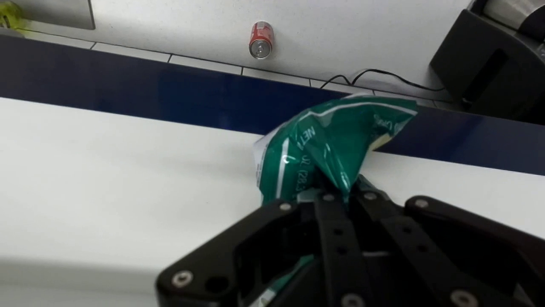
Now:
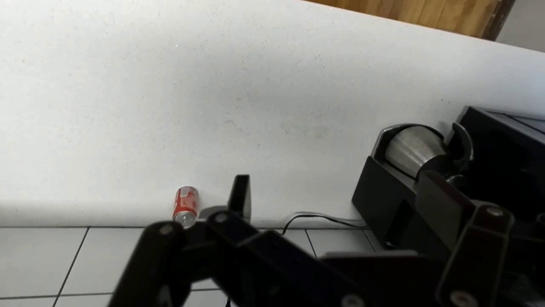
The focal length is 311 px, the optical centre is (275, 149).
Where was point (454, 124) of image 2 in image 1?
out of view
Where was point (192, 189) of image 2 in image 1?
[268, 25]
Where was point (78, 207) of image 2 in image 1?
[163, 32]
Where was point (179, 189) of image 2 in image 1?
[256, 23]
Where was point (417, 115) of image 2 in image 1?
out of view
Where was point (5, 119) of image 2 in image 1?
out of view
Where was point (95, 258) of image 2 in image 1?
hidden
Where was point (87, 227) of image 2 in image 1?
[170, 54]
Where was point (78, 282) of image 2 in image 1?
hidden
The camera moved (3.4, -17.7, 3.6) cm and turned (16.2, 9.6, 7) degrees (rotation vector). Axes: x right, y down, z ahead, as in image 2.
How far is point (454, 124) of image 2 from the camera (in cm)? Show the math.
Same point in image 1: out of view, so can't triangulate
Depth ≈ 79.0 cm
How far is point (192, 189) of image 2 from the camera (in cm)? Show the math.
Same point in image 1: (268, 25)
Lens distortion: small
Corrected for the turn = (268, 25) rotated by (-16.2, -9.6, -7) degrees = (208, 122)
Shift in y = 122 - 189 = -67 px
Pixels from centre = 122 - 149 = -27 px
Depth = (focal length * move down - pixels from centre * move ahead) / shift = (311 * (-17.7) - (-27) * 3.6) / (-67) = (-5504.7 - (-97.2)) / (-67) = -5407.5 / (-67) = 80.7 cm
